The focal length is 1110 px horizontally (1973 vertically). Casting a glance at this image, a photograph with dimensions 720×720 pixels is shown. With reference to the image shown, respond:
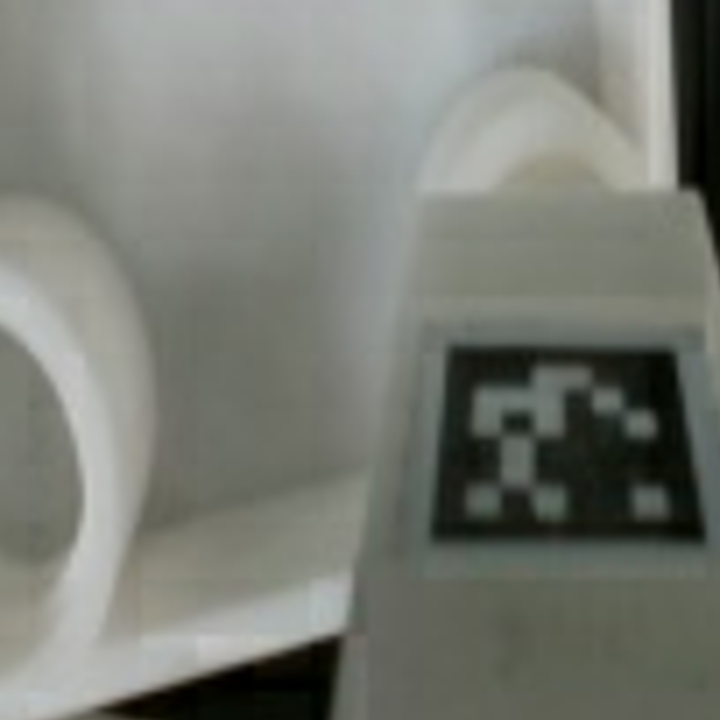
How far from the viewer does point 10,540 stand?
0.161 m

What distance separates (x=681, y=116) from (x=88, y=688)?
91 mm

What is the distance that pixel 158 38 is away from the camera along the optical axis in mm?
156

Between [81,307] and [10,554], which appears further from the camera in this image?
[10,554]

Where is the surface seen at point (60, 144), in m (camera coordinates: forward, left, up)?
(0.157, 0.040, 0.016)

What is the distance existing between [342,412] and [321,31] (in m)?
0.030

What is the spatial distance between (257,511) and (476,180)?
41mm

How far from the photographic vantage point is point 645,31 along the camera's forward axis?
14.2cm

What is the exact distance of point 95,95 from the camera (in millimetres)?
156

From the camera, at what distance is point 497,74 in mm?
155

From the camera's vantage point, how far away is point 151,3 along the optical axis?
15.5cm

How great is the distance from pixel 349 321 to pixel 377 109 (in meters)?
0.017

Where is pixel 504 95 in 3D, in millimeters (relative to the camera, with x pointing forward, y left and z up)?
(152, -20, 20)

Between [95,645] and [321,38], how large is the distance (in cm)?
5.4

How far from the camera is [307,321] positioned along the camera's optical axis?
0.160 metres

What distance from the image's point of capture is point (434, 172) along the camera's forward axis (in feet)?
0.505

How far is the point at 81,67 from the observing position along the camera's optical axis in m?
0.156

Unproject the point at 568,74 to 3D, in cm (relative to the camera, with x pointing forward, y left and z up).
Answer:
(15.6, -2.9, 2.3)

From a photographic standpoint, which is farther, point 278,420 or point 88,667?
point 278,420

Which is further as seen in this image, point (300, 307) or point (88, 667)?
point (300, 307)
